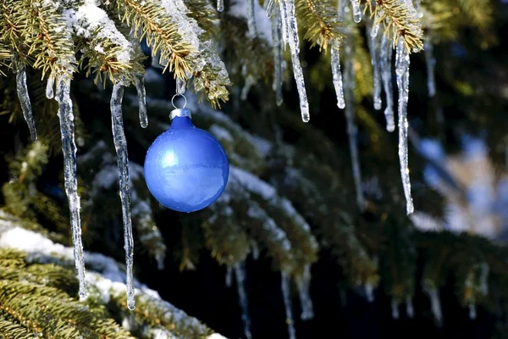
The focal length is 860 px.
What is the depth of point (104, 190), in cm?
78.1
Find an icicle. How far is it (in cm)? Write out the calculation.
Pixel: (124, 186)
Endpoints: (117, 83), (132, 308)
Span in the image = sqrt((132 - 117)^2 + (308 - 83)^2) = 225 px
Physical span: about 16.2 cm
Distance from the camera = focal length * physical span / span in the image = 860 * 16.2 / 225 = 61.9 cm
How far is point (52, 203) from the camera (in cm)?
76.7
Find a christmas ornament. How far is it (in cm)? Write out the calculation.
Pixel: (185, 165)
Endpoints: (173, 97), (191, 211)
Span in the image = sqrt((191 - 173)^2 + (211 - 97)^2) = 115 px
Physical span: about 8.3 cm
Distance from the camera = focal length * physical span / span in the image = 860 * 8.3 / 115 = 62.1 cm
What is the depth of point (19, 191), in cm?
75.4
